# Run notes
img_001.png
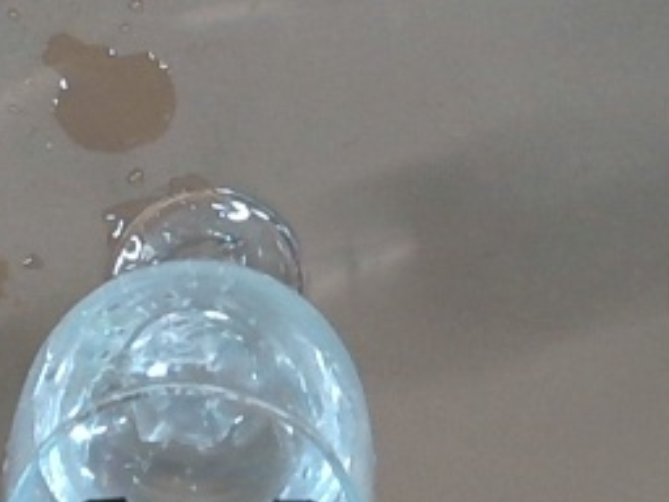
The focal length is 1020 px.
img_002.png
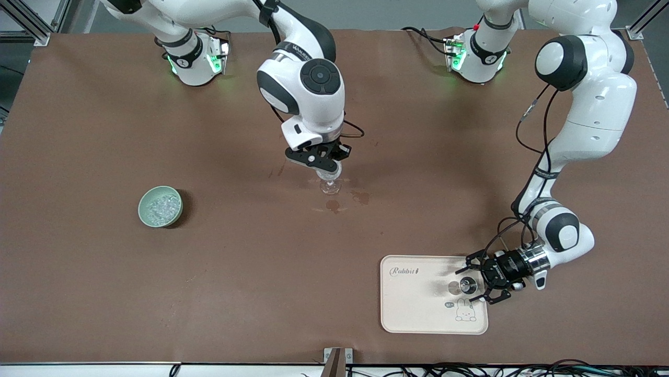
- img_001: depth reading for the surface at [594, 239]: 377 millimetres
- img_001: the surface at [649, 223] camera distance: 377 millimetres
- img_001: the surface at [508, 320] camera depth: 380 millimetres
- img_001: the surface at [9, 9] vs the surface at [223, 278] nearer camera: the surface at [223, 278]
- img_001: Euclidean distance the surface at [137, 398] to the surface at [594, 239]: 226 millimetres
